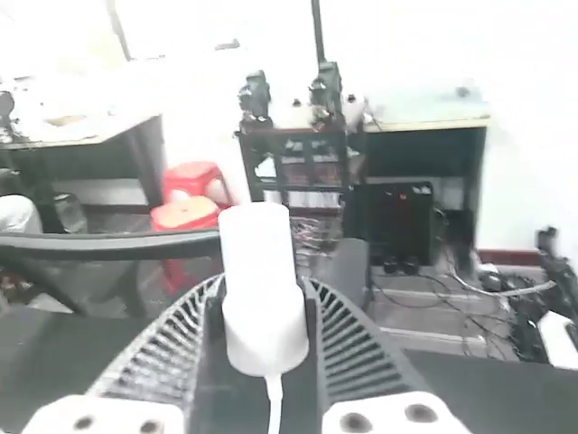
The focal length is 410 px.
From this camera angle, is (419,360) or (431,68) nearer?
(419,360)

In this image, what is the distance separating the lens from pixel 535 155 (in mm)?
1443

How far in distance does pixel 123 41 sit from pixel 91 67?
0.287 m

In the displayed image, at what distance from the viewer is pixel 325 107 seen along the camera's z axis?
1289 millimetres

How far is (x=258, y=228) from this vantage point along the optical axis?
11.3cm

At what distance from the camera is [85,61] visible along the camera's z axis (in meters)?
2.160

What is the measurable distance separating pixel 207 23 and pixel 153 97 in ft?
1.638

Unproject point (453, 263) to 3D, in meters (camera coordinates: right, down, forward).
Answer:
(0.725, 0.214, 1.746)

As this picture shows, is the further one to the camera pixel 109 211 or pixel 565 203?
pixel 109 211

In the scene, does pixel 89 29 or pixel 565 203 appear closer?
pixel 565 203

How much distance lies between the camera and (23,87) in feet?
7.496

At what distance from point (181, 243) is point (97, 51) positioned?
2.026 meters

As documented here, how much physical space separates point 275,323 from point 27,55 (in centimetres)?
266.2

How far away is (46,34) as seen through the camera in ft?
7.017

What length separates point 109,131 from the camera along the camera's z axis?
1940 millimetres

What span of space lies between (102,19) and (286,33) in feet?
3.117

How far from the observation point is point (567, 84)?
4.266 feet

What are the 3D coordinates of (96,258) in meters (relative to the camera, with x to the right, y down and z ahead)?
(-0.230, 0.055, 0.506)

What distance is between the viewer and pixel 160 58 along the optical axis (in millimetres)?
1991

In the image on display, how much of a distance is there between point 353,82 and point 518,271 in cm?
100.8

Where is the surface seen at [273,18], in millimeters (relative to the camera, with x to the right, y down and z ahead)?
(-42, -825, 1745)

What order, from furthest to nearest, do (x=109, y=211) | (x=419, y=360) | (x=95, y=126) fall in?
(x=109, y=211) > (x=95, y=126) > (x=419, y=360)

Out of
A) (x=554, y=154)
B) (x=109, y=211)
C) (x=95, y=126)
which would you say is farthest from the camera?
(x=109, y=211)
